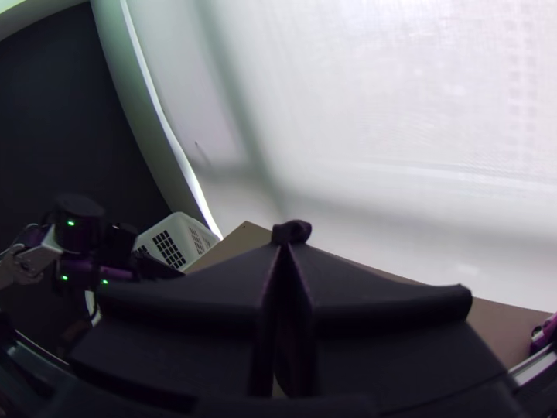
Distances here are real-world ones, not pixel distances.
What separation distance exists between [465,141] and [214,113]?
27.63 inches

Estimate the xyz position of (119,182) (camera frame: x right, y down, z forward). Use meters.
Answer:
(-0.980, -0.138, 1.424)

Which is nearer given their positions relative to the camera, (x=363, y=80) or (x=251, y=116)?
(x=363, y=80)

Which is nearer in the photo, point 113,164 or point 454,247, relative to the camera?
point 454,247

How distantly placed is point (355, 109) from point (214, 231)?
40.51 inches

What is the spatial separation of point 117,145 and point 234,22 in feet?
3.981

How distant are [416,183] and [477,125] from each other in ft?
0.611

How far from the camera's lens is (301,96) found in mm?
547

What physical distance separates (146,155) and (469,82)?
1.577m

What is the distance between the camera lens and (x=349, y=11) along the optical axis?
1.155ft

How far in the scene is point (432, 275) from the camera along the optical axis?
23.45 inches

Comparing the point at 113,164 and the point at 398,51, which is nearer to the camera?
the point at 398,51

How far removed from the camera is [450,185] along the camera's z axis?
44.0cm

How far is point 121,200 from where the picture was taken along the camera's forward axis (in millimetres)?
1460

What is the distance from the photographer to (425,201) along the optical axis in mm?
504

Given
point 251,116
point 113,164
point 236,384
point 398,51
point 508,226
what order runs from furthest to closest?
1. point 113,164
2. point 251,116
3. point 508,226
4. point 398,51
5. point 236,384

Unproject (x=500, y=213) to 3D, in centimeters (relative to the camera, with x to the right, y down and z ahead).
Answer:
(43.2, 2.4, 38.8)

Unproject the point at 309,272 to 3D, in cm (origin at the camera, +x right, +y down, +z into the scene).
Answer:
(0.8, 1.6, 6.5)

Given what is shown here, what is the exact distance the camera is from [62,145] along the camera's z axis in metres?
1.120

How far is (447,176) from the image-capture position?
43.5 centimetres

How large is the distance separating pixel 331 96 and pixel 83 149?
1.446m

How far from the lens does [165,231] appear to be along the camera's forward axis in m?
1.119

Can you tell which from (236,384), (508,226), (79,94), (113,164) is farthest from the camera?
(113,164)
